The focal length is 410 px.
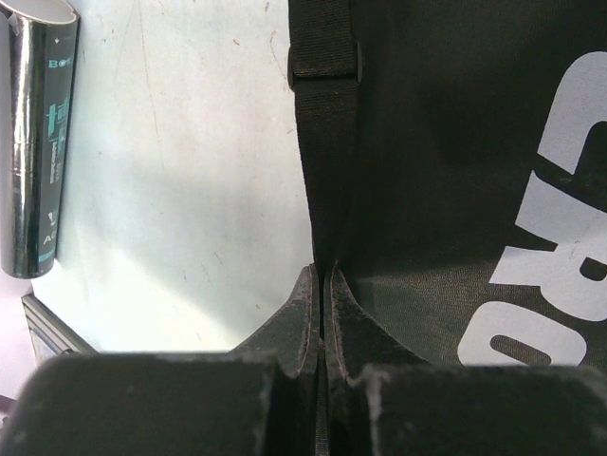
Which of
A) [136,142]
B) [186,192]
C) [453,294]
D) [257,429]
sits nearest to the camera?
[257,429]

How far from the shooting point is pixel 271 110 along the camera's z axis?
0.290 m

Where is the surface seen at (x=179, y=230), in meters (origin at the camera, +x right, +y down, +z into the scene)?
(-0.120, 0.002, 0.407)

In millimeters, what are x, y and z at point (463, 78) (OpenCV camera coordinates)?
(76, -71, 188)

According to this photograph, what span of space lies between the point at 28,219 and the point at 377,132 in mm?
526

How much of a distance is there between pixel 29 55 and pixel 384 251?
0.392 metres

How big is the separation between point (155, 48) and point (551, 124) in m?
0.317

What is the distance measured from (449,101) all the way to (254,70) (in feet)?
0.495

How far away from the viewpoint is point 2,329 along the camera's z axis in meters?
0.832

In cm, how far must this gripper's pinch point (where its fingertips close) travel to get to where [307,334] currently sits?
6.4

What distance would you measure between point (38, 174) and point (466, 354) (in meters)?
0.517

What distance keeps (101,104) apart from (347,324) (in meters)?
0.439

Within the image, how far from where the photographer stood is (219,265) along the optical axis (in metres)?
0.381

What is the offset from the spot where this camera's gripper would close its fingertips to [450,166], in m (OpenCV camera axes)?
(0.068, -0.048, 0.056)

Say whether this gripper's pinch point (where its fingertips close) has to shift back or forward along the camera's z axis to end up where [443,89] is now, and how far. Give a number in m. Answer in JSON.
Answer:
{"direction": "forward", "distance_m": 0.045}

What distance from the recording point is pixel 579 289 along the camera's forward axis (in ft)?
0.627

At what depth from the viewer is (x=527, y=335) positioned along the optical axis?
0.696 ft

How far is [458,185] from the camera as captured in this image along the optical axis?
0.206 meters

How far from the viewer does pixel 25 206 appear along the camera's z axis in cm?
54.0

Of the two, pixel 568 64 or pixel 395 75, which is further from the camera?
pixel 395 75

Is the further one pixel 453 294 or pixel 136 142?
pixel 136 142

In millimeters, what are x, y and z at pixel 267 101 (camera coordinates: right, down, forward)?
(-25, -89, 291)

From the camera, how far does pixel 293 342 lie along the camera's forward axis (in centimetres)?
8.2

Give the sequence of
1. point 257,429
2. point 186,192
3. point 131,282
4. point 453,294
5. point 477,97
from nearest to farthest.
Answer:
point 257,429 < point 477,97 < point 453,294 < point 186,192 < point 131,282

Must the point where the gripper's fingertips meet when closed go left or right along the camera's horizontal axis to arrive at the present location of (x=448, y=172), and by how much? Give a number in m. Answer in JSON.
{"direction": "right", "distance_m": 0.067}

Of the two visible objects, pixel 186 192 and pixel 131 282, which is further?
pixel 131 282

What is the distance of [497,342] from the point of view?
22.3cm
